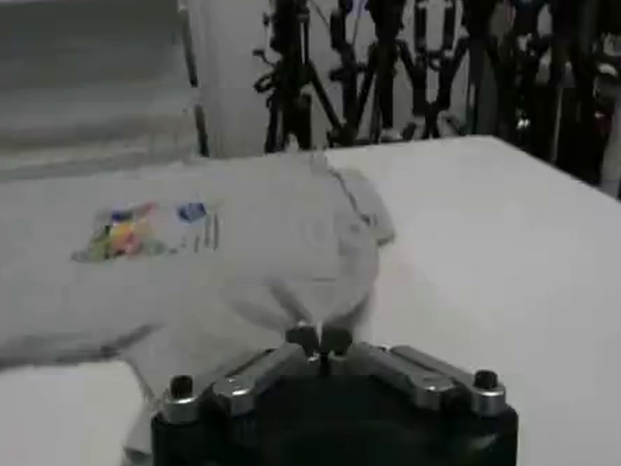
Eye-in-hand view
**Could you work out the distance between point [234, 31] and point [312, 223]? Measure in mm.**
Just about 1186 millimetres.

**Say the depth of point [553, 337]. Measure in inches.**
It's about 12.2 inches away.

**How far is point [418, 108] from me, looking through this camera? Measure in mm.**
Its depth is about 1404 millimetres.

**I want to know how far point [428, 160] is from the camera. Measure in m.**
Maybe 0.672 metres.

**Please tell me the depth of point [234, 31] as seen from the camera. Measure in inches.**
Around 57.9 inches.

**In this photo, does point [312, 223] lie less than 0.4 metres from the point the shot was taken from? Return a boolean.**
false

